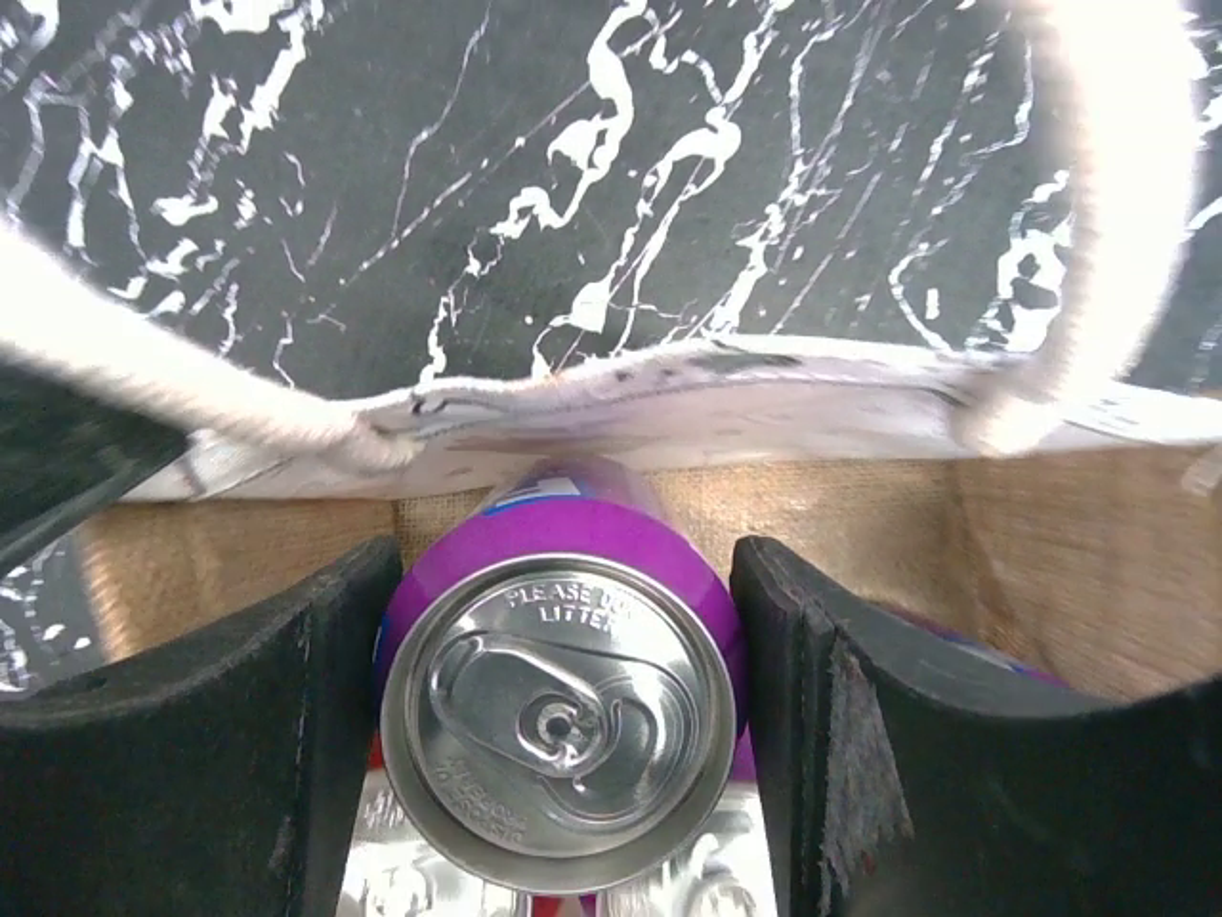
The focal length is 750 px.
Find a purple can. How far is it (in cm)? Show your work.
Location: (562, 650)
Edge pixels: (405, 809), (714, 572)
Span in pixels = sqrt((714 - 405)^2 + (809 - 572)^2) = 389 px
Physical span ≈ 6.0 cm
Distance = focal length * physical span / span in pixels = 750 * 6.0 / 389 = 11.6 cm
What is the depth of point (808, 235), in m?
0.272
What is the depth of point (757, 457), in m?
0.259
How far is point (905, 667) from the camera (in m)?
0.081
